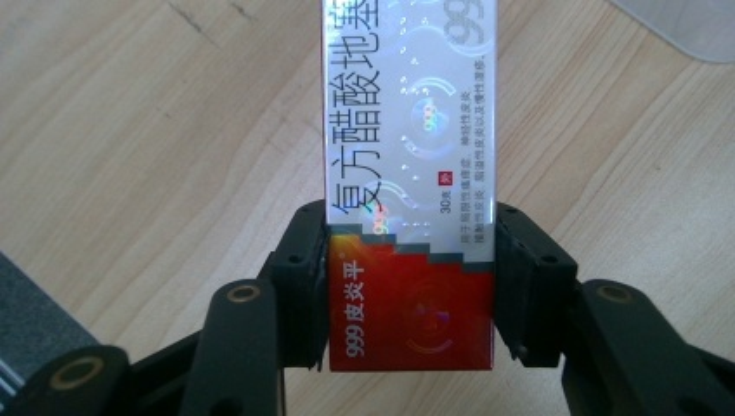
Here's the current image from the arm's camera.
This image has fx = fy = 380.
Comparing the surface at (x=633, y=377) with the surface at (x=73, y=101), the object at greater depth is the surface at (x=73, y=101).
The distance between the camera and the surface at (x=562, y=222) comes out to 0.167 m.
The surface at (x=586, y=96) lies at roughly 0.170 m from the camera.
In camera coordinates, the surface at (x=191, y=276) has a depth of 0.178 m.
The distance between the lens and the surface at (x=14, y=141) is 0.188 m.
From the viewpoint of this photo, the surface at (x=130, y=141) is 0.184 m away.
